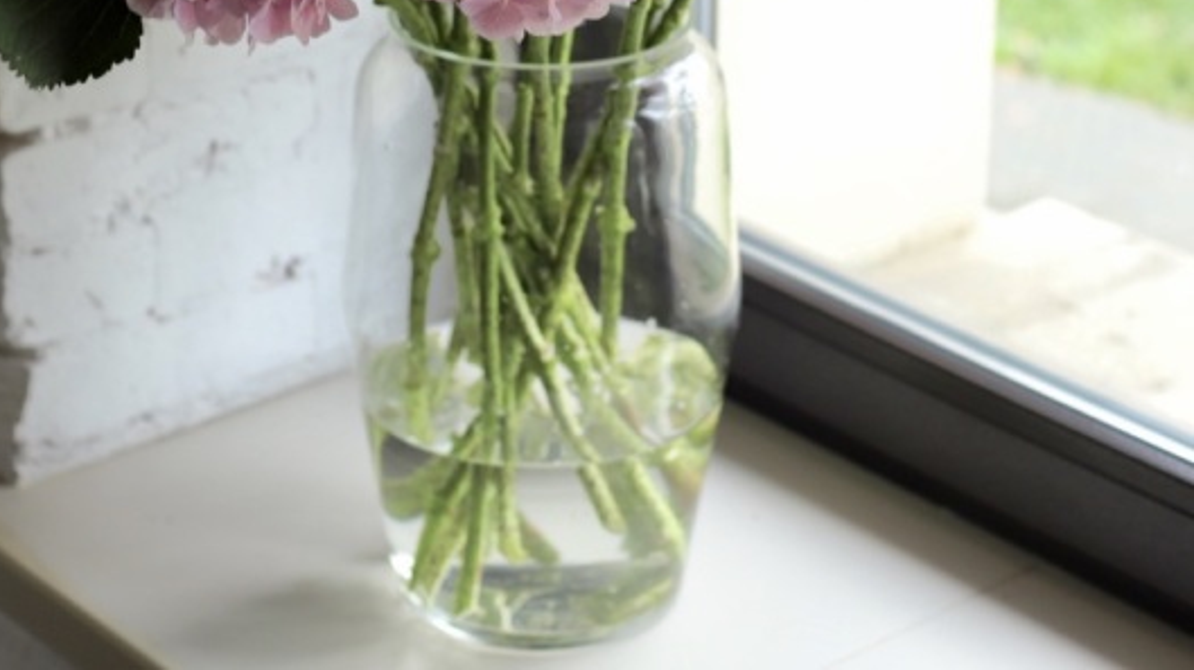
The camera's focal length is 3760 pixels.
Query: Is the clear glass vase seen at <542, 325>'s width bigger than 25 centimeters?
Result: No.
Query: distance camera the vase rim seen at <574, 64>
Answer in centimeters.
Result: 185.1 centimeters.
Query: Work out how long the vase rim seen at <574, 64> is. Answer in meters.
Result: 0.143 meters.
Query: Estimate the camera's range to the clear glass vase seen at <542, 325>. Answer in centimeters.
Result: 186.4 centimeters.
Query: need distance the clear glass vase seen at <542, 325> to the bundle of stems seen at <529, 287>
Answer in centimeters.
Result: 2.0 centimeters.
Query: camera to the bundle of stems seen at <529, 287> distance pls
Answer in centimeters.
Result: 186.7 centimeters.
